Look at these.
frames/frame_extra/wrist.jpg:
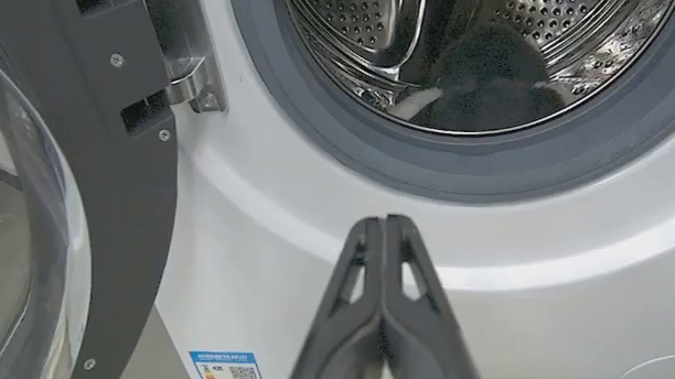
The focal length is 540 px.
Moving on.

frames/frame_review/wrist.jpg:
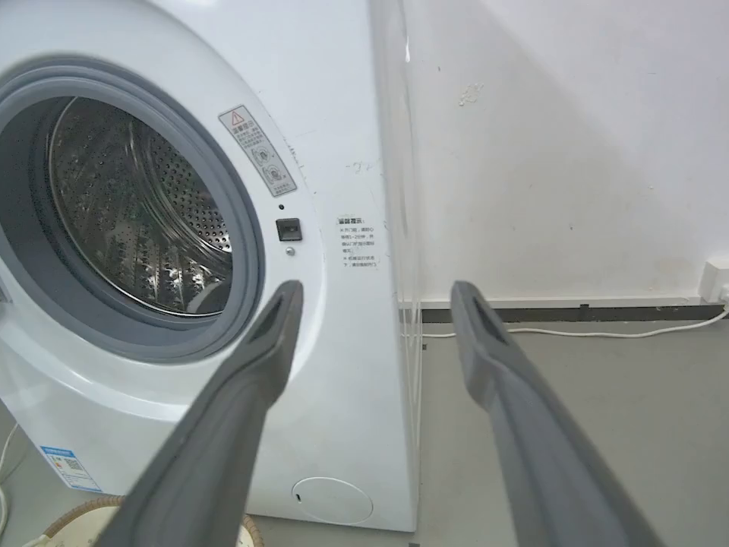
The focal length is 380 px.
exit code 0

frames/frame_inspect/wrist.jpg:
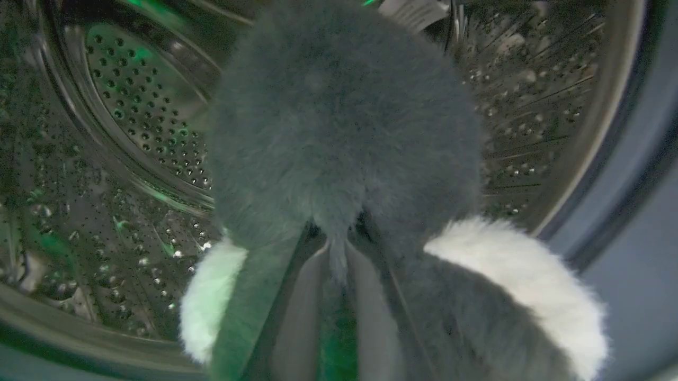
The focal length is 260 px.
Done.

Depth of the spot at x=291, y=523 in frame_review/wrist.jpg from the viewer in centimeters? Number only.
57.3

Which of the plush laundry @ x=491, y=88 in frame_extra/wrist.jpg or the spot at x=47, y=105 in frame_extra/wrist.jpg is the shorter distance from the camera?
spot at x=47, y=105 in frame_extra/wrist.jpg

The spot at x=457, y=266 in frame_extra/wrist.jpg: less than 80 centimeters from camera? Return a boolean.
True

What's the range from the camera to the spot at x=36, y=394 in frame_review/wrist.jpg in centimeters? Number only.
51.7

